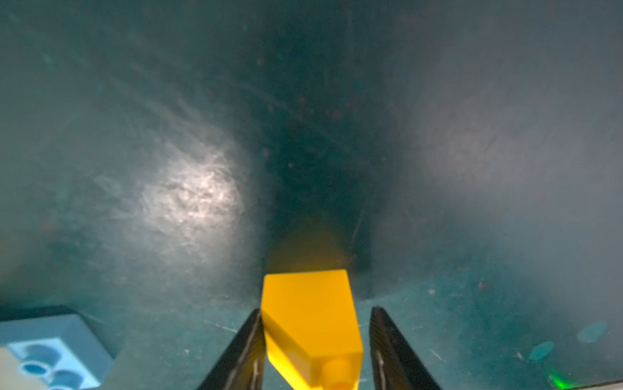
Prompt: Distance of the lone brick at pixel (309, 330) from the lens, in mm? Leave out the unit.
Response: 77

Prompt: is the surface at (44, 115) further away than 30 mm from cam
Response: Yes

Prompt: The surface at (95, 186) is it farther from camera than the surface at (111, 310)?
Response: No

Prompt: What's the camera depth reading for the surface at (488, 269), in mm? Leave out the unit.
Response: 105

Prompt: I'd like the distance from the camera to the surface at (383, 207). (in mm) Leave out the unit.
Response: 85

